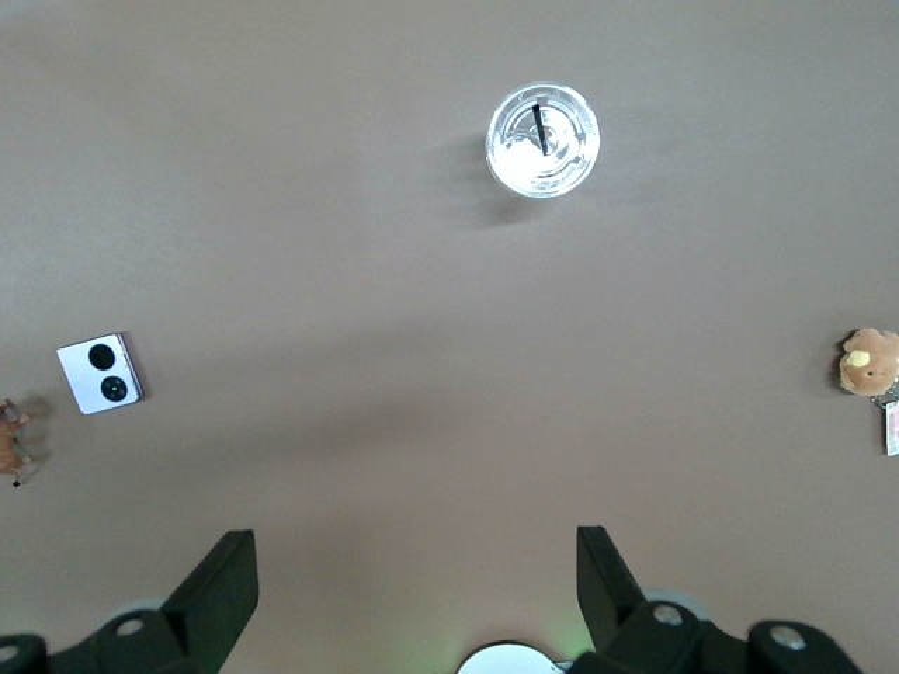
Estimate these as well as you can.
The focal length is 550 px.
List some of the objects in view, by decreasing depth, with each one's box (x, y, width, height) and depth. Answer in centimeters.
1. brown animal figurine: [0, 399, 32, 88], 64.9 cm
2. brown plush toy: [840, 329, 59, 67], 61.1 cm
3. clear round plastic container: [486, 81, 114, 117], 46.9 cm

